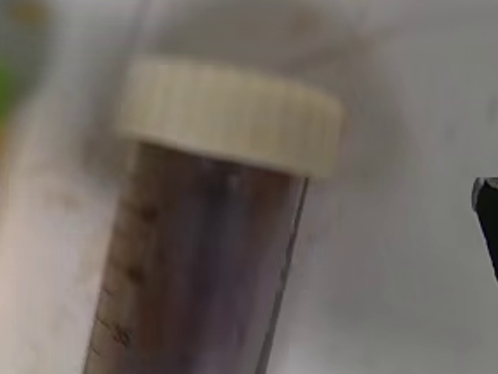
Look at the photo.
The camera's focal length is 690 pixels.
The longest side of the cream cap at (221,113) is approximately 4 cm.
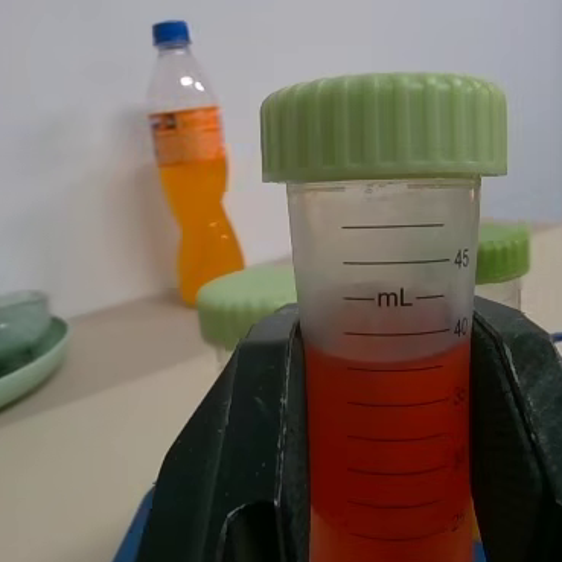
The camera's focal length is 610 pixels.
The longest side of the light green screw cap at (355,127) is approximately 3 cm.
